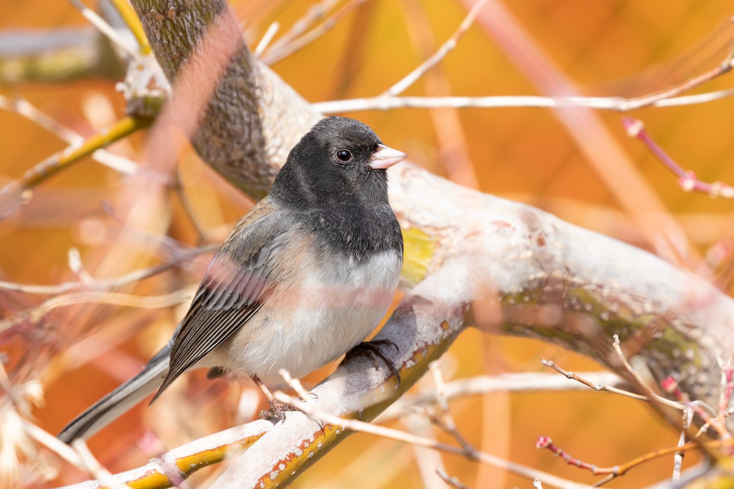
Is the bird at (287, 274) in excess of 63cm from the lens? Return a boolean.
False

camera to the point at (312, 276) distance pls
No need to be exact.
Around 30cm

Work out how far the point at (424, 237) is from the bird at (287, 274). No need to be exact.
Around 5cm

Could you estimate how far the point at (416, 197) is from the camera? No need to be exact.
Around 33cm

